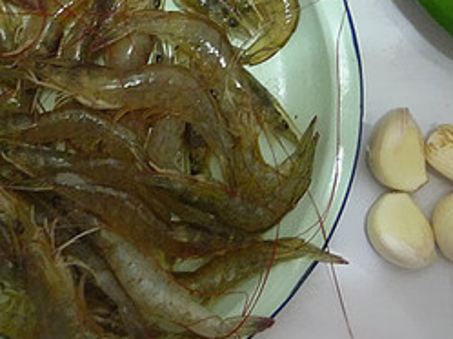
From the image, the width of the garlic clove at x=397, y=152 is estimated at 2.1 cm.
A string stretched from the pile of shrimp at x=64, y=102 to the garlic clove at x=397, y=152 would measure 12.3 cm.
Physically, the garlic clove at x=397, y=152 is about 3.0 cm in length.
